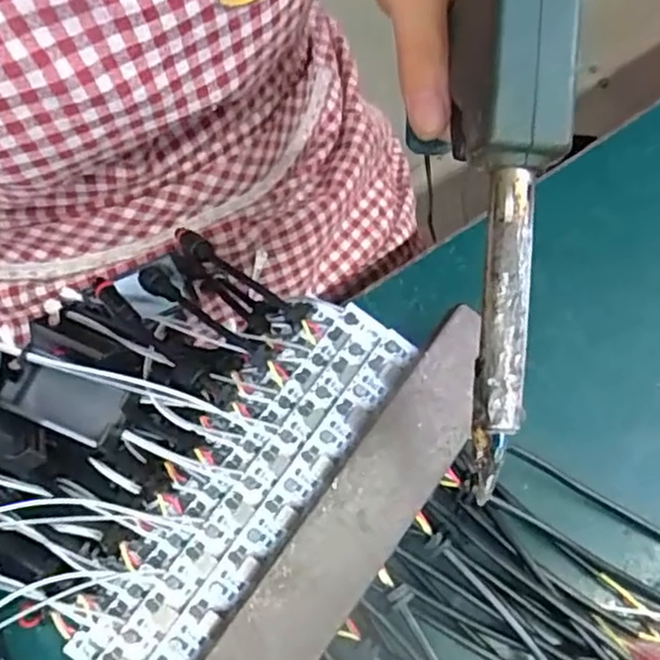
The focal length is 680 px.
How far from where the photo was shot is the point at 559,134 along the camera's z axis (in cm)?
20.4

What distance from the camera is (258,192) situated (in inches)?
15.83

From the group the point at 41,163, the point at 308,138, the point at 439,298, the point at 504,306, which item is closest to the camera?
the point at 504,306

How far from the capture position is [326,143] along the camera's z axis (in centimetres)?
44.1

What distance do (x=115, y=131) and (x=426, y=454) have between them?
0.573 feet

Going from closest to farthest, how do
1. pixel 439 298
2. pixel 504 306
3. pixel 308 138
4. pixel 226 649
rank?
1. pixel 504 306
2. pixel 226 649
3. pixel 439 298
4. pixel 308 138

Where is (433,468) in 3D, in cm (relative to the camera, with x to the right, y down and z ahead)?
(4.1, 5.5, 27.0)

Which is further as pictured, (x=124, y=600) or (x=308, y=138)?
(x=308, y=138)

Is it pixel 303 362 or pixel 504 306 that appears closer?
pixel 504 306

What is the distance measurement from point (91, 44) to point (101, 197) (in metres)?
0.132

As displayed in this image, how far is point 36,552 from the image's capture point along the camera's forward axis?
0.916 feet

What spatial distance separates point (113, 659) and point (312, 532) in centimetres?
9.1

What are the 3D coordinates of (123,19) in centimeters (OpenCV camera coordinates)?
(-6.9, -10.3, 23.4)

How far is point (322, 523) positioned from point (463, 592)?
0.074 metres

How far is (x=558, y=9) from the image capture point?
0.663 ft

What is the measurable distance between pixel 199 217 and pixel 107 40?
0.162 meters

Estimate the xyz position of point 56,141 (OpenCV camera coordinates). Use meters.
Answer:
(-0.100, -0.069, 0.255)

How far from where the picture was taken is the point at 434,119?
0.263 m

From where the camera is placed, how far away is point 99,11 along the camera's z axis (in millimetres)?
228

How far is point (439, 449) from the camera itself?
0.270m

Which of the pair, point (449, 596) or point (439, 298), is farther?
point (439, 298)

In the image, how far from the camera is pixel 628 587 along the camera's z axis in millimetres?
287

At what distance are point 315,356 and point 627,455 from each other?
5.94 inches
